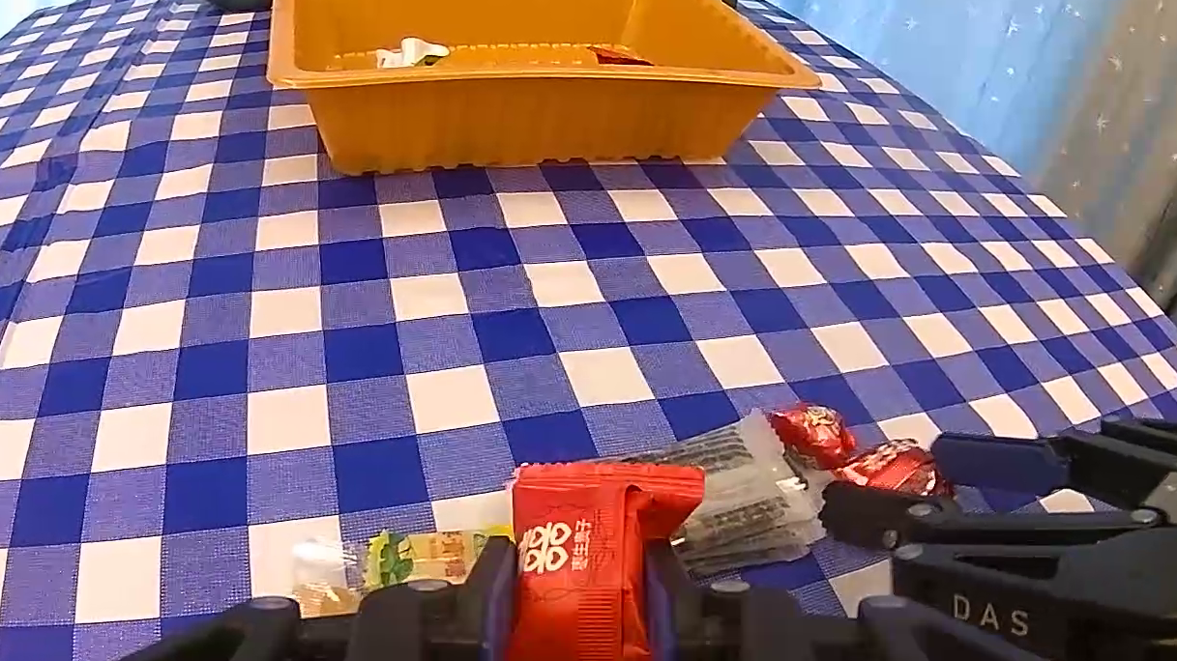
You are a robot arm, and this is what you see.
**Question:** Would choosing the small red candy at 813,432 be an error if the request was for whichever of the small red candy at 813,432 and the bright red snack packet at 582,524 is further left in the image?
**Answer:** Yes.

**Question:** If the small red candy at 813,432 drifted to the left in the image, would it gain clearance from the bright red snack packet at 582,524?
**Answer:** No.

